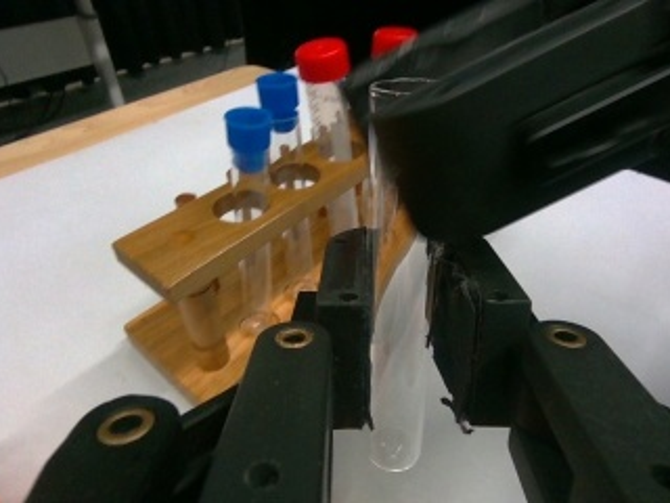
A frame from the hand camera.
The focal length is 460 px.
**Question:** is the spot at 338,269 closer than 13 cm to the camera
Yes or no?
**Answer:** Yes.

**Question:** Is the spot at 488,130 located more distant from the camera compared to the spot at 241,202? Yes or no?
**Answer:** No.

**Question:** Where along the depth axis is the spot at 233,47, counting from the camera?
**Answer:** ~246.6 cm.

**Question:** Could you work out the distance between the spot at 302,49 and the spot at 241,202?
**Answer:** ~6.7 cm.

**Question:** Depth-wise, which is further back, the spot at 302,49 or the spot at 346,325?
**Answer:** The spot at 302,49.

